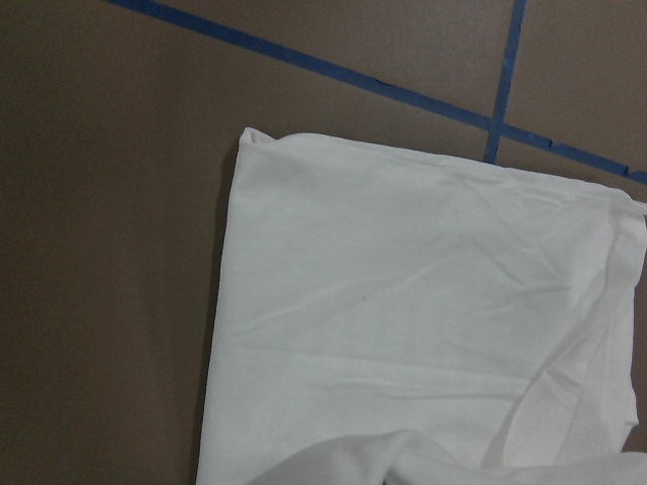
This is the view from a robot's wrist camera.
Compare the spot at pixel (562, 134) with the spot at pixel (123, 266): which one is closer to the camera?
That's the spot at pixel (123, 266).
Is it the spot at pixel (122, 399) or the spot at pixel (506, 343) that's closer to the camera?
Going with the spot at pixel (122, 399).
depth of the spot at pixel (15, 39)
The depth is 0.284 metres.
